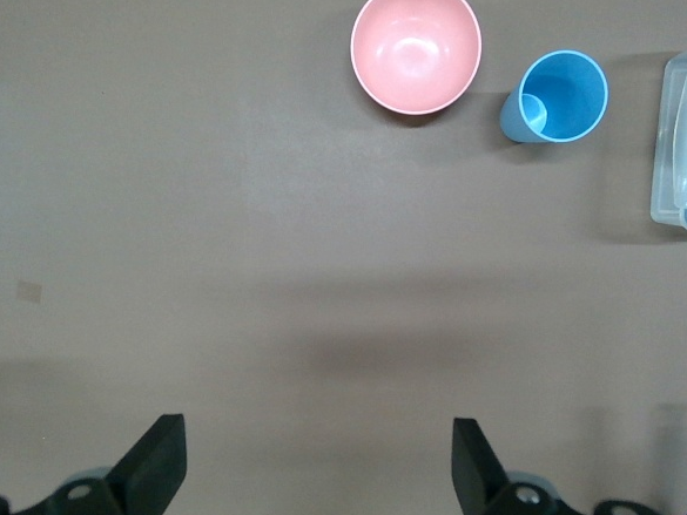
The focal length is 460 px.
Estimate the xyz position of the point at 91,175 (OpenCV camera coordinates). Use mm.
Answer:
(-305, -99, 552)

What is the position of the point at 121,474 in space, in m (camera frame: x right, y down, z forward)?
(-0.056, 0.055, 0.115)

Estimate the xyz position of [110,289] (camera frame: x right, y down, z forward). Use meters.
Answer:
(-0.288, 0.039, 0.565)

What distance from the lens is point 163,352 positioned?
22.49 inches

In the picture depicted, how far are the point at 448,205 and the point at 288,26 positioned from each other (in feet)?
0.92

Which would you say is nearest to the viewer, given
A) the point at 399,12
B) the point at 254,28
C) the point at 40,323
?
the point at 399,12

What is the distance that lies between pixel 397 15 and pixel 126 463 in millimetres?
510

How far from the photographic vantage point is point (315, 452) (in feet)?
1.90

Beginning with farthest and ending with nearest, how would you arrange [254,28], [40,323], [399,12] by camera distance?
[40,323] → [254,28] → [399,12]

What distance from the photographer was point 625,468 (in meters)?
0.57

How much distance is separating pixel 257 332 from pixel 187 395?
124 millimetres

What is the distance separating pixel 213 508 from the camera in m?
0.59

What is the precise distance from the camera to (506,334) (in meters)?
0.56

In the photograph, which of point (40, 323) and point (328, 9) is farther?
point (40, 323)

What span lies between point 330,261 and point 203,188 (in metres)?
0.18

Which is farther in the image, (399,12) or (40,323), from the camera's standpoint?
(40,323)

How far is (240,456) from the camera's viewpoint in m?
0.58

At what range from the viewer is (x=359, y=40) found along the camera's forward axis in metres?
0.49

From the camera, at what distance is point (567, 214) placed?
0.54 m

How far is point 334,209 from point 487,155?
0.634 feet

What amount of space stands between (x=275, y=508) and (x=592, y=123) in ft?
1.92

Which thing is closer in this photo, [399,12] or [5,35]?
[399,12]

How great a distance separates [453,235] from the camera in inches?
21.46
